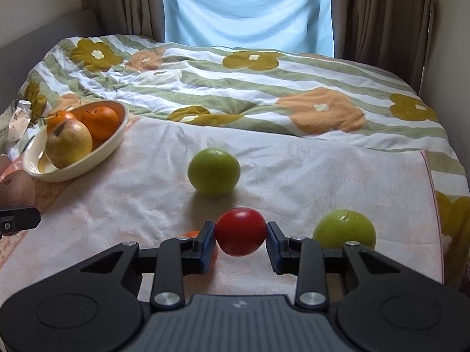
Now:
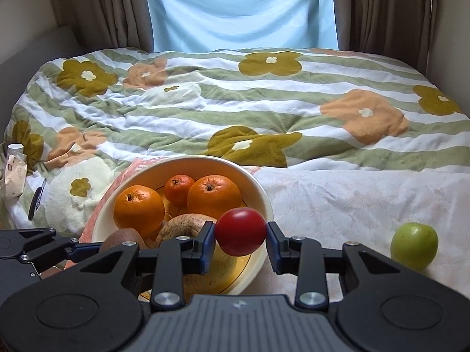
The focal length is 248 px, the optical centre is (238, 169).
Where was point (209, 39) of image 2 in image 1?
[213, 37]
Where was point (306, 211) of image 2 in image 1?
[158, 140]
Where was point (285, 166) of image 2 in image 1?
hidden
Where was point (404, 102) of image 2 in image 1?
[372, 105]
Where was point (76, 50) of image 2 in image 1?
[94, 31]
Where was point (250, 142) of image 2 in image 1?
[196, 117]
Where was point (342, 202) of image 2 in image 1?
[188, 138]
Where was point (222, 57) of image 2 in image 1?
[211, 51]
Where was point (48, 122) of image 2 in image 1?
[55, 87]
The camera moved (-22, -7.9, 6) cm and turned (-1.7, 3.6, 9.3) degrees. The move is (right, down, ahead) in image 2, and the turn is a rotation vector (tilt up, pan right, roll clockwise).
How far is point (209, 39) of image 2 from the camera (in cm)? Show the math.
Same point in image 1: (213, 37)
Lens distortion: too large to triangulate
Depth by eye ≈ 135.9 cm
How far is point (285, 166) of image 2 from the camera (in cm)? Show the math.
Same point in image 1: hidden, so can't triangulate
Depth by eye ≈ 58.5 cm
